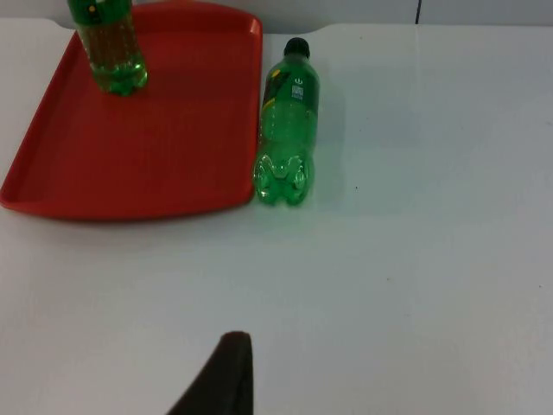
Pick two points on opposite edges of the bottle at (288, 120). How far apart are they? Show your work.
Real size: about 5.6 cm
Edge pixels: (261, 119), (316, 123)
Size in the image = sqrt((316 - 261)^2 + (123 - 119)^2) = 55 px
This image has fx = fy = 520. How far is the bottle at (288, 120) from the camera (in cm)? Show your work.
Distance = focal length * real size / size in the image = 520 * 5.6 / 55 = 52.9 cm
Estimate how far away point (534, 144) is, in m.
0.552
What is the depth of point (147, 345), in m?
0.428
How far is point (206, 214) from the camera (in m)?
0.515
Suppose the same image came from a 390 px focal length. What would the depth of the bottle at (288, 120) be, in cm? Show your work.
Distance = focal length * real size / size in the image = 390 * 5.6 / 55 = 39.7 cm
